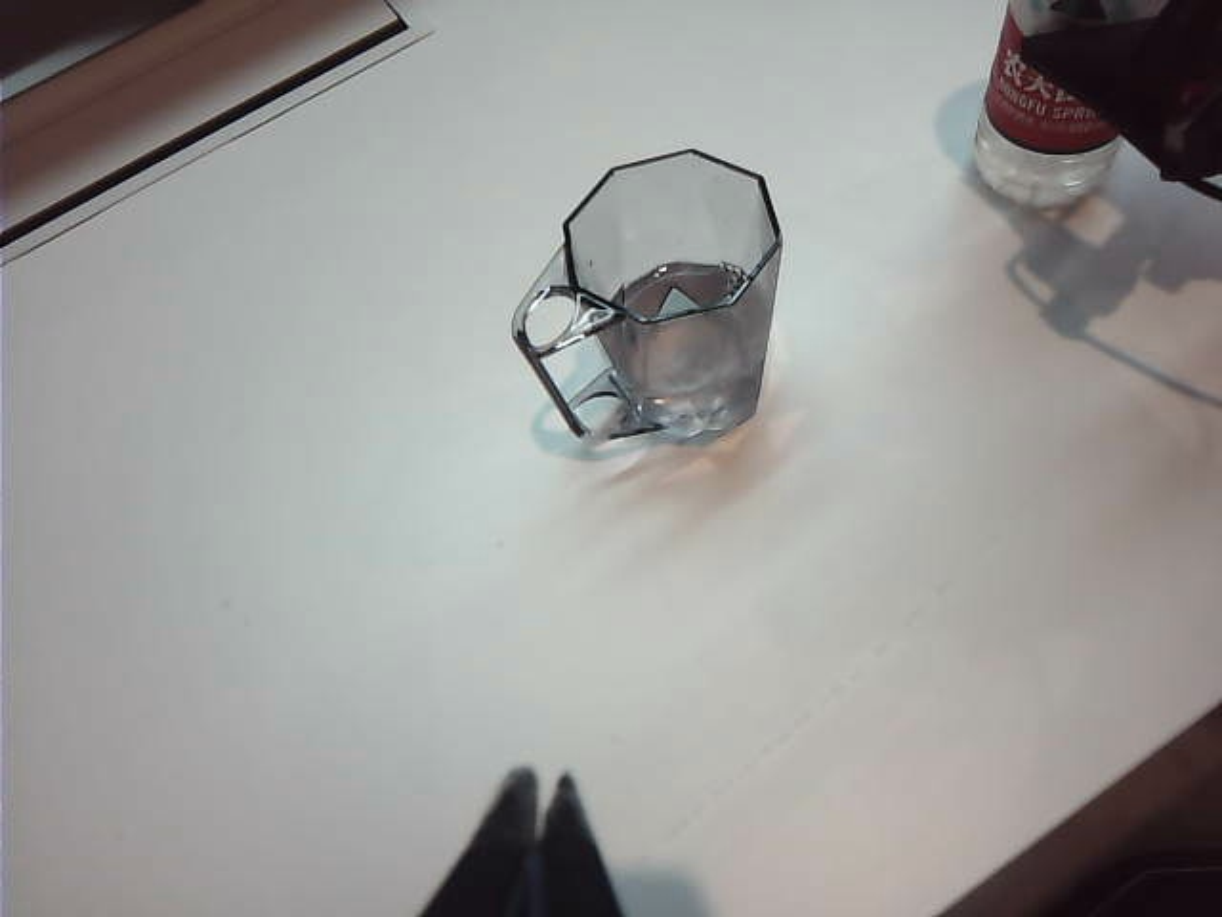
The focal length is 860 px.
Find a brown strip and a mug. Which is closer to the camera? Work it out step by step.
Brown strip: pixel (172, 96), depth ≈ 56.6 cm
Mug: pixel (674, 287), depth ≈ 39.0 cm
Comparison: 39.0 < 56.6
Closer to the camera: mug
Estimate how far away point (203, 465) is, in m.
0.428
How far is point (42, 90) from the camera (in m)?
0.593
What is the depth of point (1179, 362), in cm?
37.2
